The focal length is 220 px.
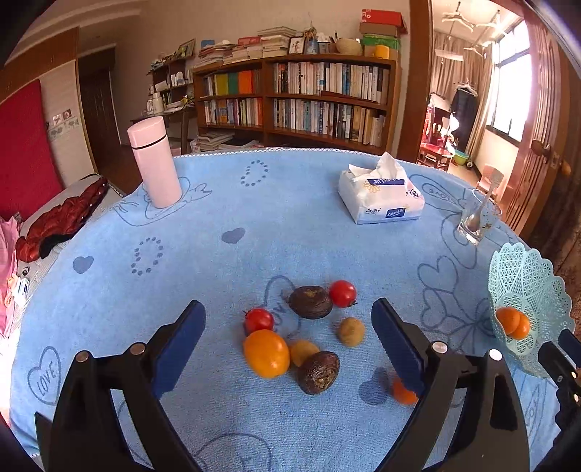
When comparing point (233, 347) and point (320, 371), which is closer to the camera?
point (320, 371)

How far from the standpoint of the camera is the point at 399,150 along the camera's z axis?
1194 millimetres

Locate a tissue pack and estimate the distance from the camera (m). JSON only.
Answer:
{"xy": [381, 195], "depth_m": 0.302}

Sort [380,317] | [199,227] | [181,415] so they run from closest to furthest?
[380,317], [181,415], [199,227]

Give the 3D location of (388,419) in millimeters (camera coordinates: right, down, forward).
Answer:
(88, 158, 133)

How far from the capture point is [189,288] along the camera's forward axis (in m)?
0.23

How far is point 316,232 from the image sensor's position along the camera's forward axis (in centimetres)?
30.4

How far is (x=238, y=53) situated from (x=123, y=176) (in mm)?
2186

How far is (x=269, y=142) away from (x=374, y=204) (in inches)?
53.91

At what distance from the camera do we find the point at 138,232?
29.1 centimetres

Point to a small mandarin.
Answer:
[403,393]

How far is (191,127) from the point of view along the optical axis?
5.895 feet

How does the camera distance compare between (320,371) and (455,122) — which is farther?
(455,122)

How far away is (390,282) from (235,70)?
1.82m

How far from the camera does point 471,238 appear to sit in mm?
293

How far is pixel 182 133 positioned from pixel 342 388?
2.11 meters

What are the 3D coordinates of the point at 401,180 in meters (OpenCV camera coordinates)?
(0.184, -0.095, 0.322)

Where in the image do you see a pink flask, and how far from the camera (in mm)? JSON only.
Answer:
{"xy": [154, 163], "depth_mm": 302}

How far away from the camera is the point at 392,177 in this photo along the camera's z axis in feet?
1.06

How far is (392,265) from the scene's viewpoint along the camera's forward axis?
26.1cm
